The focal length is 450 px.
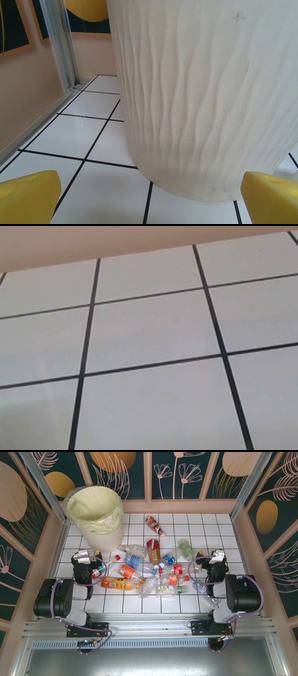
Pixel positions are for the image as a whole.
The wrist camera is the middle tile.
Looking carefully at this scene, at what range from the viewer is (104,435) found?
0.864ft

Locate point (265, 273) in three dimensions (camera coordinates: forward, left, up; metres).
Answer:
(0.398, -0.104, 0.057)

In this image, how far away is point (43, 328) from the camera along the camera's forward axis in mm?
378

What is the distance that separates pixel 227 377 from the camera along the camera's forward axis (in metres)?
0.289

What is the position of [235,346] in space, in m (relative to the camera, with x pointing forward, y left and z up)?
(0.315, -0.061, -0.006)

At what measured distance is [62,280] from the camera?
1.478ft

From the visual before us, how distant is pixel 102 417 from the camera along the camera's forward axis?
0.909ft

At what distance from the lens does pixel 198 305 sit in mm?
369

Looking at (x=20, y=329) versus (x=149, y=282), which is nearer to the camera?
(x=20, y=329)

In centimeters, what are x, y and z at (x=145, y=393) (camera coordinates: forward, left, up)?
(28.9, 0.2, -3.6)

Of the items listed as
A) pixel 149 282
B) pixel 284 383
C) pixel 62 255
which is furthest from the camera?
pixel 62 255

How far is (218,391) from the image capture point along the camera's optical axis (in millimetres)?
279

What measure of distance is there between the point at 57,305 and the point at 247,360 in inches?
7.32

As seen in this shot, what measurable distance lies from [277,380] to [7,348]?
209mm

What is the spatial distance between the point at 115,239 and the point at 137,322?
15.3 centimetres

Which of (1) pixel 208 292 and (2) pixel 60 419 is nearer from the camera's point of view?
(2) pixel 60 419

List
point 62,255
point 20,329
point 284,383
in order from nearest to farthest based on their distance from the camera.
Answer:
point 284,383 < point 20,329 < point 62,255

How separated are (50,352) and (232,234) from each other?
0.804 ft

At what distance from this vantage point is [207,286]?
0.395 m

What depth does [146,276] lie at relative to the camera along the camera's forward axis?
427mm

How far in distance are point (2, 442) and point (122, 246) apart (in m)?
0.273

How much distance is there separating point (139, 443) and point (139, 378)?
0.059 metres
